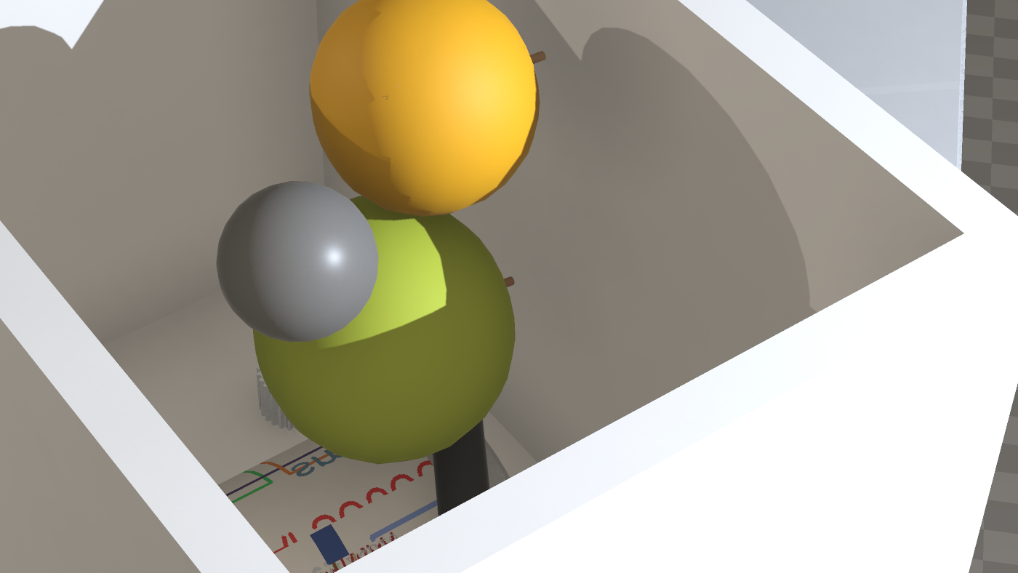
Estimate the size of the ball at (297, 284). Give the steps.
Physical span: about 3.9 cm
Opposite edges: (297, 181), (297, 341)
Apparent span = 341 - 181 = 160 px
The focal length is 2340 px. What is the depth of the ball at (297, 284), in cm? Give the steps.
Distance from the camera = focal length * physical span / apparent span = 2340 * 3.9 / 160 = 57.0 cm
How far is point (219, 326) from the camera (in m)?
0.793
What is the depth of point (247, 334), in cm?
79.1
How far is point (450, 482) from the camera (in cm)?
63.9
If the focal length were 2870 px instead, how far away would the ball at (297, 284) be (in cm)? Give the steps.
Distance from the camera = focal length * physical span / apparent span = 2870 * 3.9 / 160 = 70.0 cm
